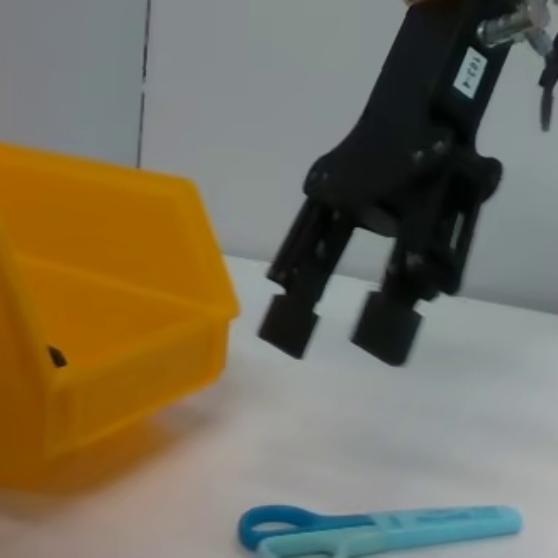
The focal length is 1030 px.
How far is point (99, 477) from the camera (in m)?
0.460
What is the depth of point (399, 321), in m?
0.454
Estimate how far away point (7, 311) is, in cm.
41.3
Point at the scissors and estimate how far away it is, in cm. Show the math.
Position in the image: (385, 528)
Opposite edges: (238, 531), (519, 531)
Size in pixels = 519 - 238 = 281 px
True size ~ 12.3 cm
Depth = focal length * true size / size in pixels = 1030 * 12.3 / 281 = 45.1 cm
